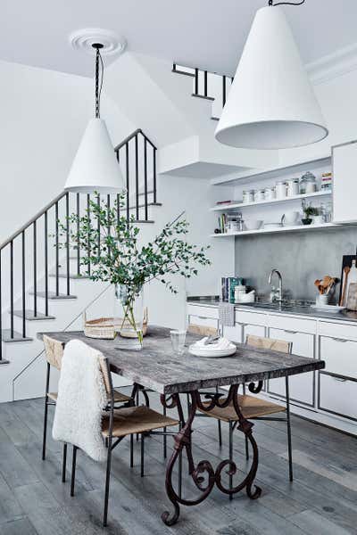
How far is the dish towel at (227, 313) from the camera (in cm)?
522.7
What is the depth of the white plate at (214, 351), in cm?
294.3
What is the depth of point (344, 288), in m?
4.656
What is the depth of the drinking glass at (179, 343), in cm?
297.9
